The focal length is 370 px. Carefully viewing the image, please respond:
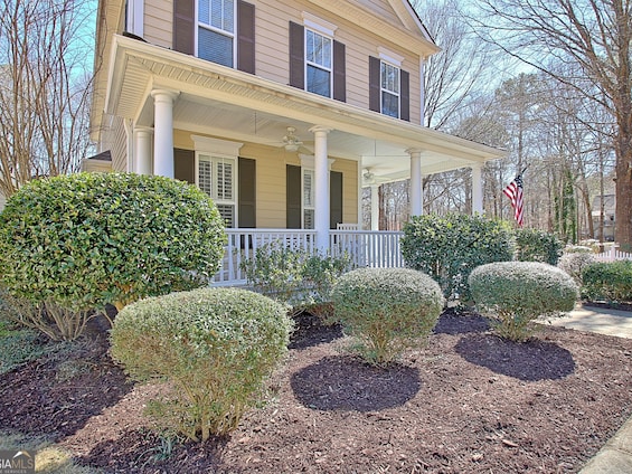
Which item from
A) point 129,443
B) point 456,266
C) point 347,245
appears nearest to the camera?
point 129,443

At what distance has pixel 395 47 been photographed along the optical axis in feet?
31.6

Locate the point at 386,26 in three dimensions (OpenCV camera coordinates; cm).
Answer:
(175, -522, 900)

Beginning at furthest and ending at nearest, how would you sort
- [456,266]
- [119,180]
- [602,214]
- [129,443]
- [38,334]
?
1. [602,214]
2. [456,266]
3. [38,334]
4. [119,180]
5. [129,443]

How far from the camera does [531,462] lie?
224cm

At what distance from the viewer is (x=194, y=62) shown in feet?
15.8

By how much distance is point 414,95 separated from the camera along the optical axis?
33.0 feet

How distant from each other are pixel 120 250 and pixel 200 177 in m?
4.51

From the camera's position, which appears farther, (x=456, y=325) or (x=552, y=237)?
(x=552, y=237)

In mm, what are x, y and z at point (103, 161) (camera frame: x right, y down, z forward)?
(-5757, -2047, 10000)

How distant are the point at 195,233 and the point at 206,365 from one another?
6.42 feet

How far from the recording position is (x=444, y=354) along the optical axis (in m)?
4.04

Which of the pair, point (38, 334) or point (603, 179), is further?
point (603, 179)

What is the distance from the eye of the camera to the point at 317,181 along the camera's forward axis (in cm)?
653

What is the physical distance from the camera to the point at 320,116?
652 centimetres

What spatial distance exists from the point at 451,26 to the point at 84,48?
15180 mm

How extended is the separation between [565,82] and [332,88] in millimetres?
8264

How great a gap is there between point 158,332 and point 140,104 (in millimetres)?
4931

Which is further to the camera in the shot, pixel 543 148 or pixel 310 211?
pixel 543 148

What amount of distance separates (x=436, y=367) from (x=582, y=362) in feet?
5.31

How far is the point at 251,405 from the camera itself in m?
2.40

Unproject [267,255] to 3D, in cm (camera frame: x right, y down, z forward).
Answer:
(-70, 27, 532)

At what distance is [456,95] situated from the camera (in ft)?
58.0
